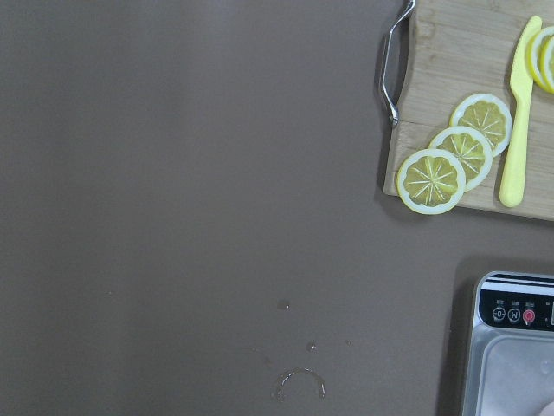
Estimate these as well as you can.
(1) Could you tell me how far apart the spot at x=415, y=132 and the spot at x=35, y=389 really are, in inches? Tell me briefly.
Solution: 15.6in or so.
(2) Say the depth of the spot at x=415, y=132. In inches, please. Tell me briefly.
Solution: Around 13.9in.
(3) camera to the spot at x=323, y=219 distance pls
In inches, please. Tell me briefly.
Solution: 14.4in.
